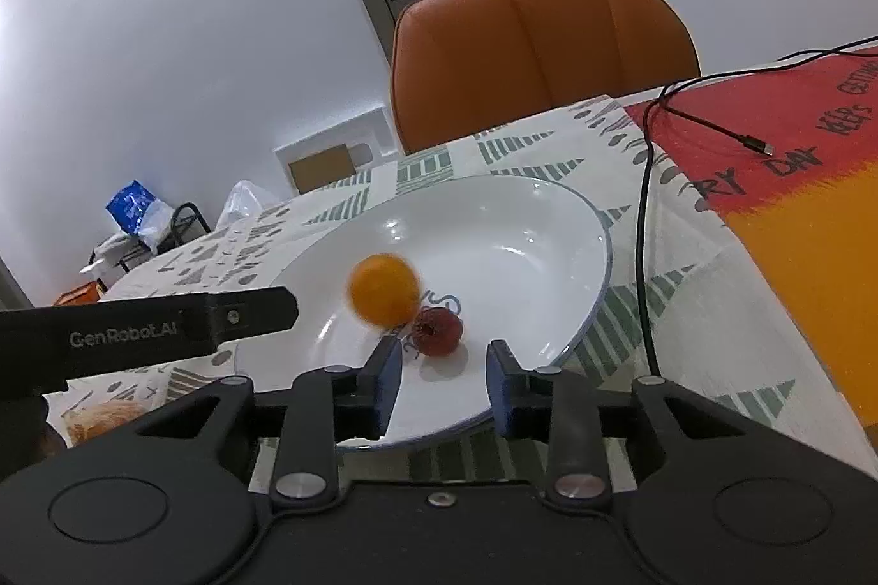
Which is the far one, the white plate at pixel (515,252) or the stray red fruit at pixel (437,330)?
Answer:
Of the white plate at pixel (515,252) and the stray red fruit at pixel (437,330), the one farther from the camera is the white plate.
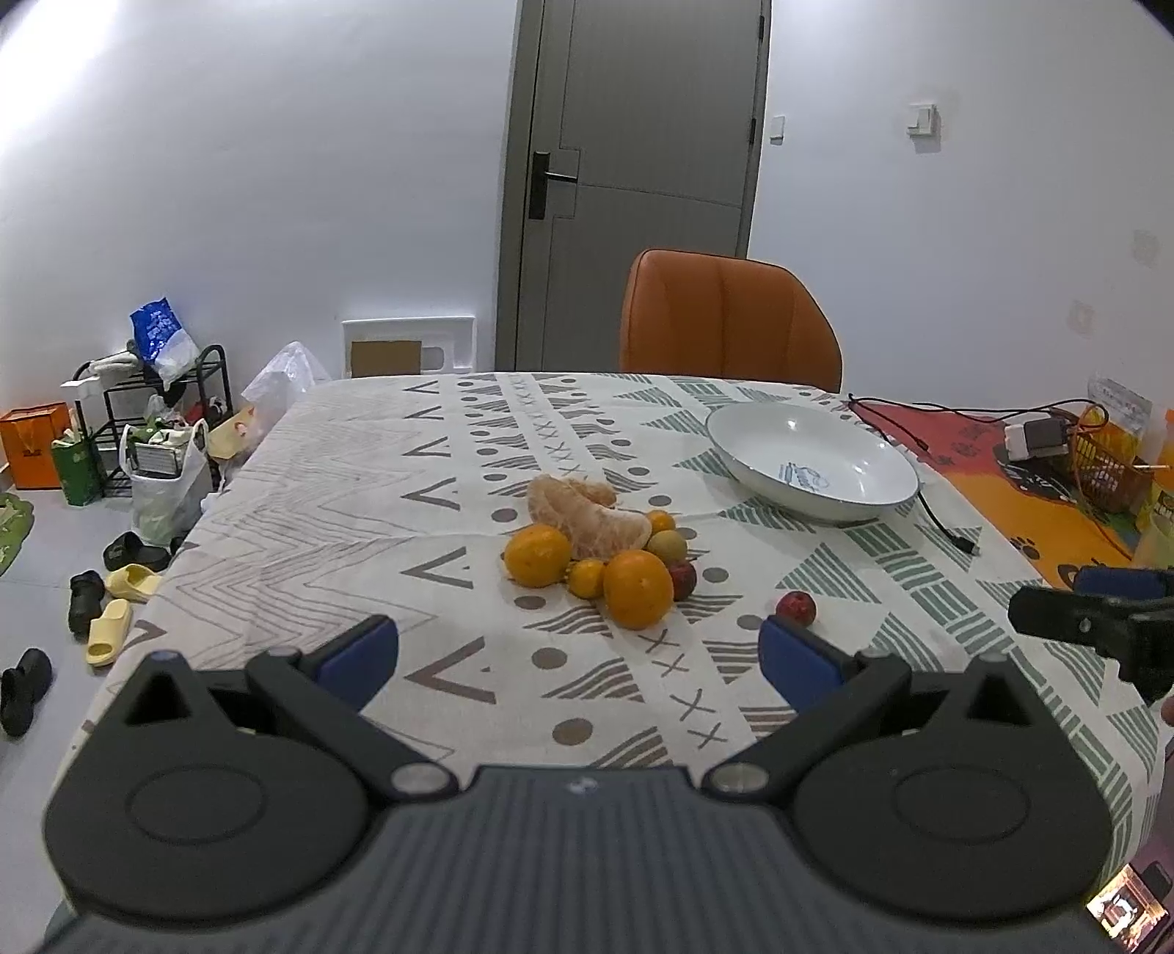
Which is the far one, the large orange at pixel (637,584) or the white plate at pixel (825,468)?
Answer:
Of the large orange at pixel (637,584) and the white plate at pixel (825,468), the one farther from the camera is the white plate.
